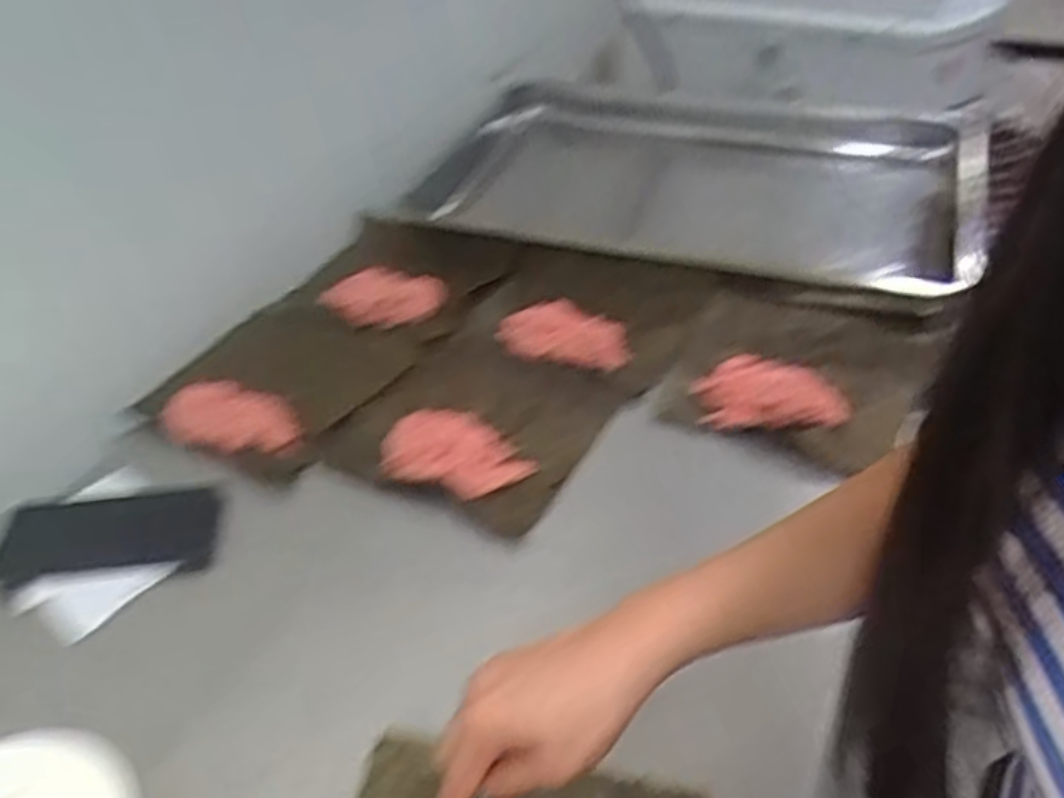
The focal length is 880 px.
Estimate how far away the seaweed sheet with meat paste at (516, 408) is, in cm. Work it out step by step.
Edges: (322, 455), (626, 399)
Physical size ≈ 26.5 cm
Size in the image = sqrt((626 - 322)^2 + (455 - 399)^2) = 309 px
Depth = focal length * physical size / size in the image = 880 * 26.5 / 309 = 75.5 cm
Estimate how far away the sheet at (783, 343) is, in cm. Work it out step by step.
Edges: (696, 328), (920, 396)
Physical size ≈ 20.7 cm
Size in the image = sqrt((920 - 696)^2 + (396 - 328)^2) = 234 px
Depth = focal length * physical size / size in the image = 880 * 20.7 / 234 = 77.8 cm
